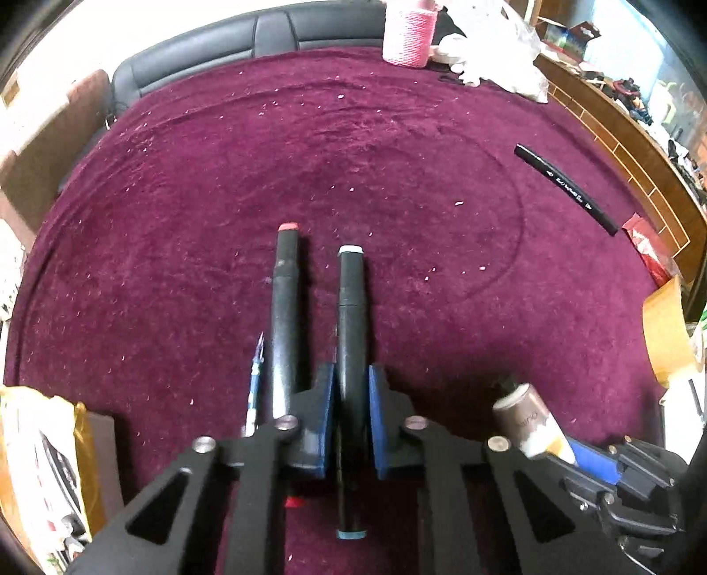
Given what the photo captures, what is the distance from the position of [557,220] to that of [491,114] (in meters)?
0.185

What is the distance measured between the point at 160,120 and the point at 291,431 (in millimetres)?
426

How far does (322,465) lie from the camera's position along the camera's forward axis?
64mm

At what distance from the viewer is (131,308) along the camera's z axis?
13.6 centimetres

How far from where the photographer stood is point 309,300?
0.467 ft

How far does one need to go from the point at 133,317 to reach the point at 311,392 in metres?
0.132

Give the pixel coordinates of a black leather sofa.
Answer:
(220, 48)

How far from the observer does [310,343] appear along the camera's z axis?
0.133 meters

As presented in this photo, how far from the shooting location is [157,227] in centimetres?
16.5

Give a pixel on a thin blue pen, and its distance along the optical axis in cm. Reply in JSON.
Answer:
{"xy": [255, 385], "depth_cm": 11.8}

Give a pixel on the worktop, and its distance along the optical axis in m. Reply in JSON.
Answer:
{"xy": [397, 155], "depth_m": 0.199}

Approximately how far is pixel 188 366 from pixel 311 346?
0.069 meters

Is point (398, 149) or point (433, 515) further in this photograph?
point (398, 149)

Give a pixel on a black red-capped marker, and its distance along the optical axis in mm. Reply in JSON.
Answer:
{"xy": [285, 309], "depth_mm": 126}

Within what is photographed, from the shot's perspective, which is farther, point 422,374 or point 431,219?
point 431,219

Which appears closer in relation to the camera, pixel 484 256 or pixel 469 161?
pixel 484 256

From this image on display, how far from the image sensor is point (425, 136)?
216mm

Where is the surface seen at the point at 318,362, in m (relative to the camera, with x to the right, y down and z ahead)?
(-0.016, 0.031, 0.129)

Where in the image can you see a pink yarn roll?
(408, 32)

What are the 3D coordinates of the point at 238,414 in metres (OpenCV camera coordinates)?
(-0.055, 0.056, 0.115)

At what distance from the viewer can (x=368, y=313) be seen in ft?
0.460

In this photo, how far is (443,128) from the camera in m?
0.226
